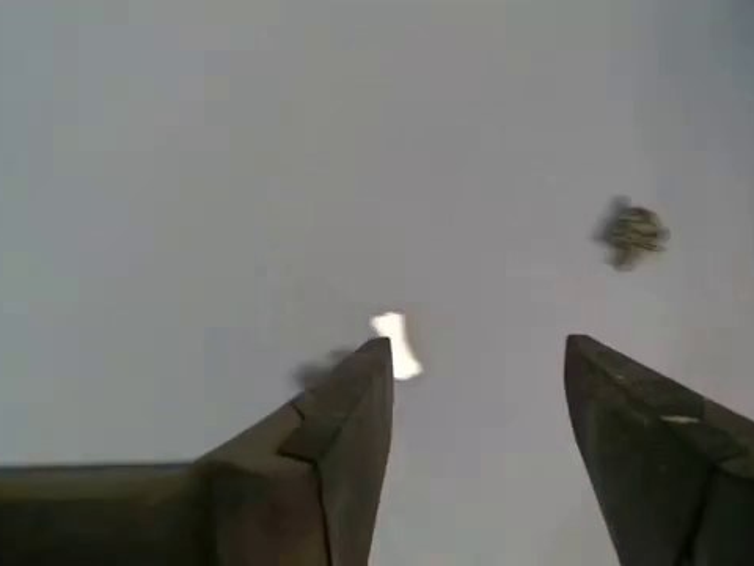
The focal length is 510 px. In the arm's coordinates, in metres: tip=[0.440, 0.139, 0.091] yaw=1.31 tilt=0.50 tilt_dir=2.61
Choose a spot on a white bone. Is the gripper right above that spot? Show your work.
White bone: pixel (387, 323)
Spot straight below the gripper: (423, 357)
Error right in the image ≈ -0.014 m
Error up in the image ≈ 0.013 m
Image right, in the arm's axes = (cos(yaw), sin(yaw)) = (cos(1.31), sin(1.31)) = (0.258, 0.966)
Image up, in the arm's axes = (-sin(yaw), cos(yaw)) = (-0.966, 0.258)
Move = error right × image right + error up × image up = -0.014 × (0.258, 0.966) + 0.013 × (-0.966, 0.258) = (-0.016, -0.010) m
Goal = tip + move = (0.440, 0.139) + (-0.016, -0.010) = (0.424, 0.129) m
Length of the move = √((-0.016)² + (-0.010)²) = 0.019 m
Lined up (within 0.02 m)? 0.019 < 0.02, so yes
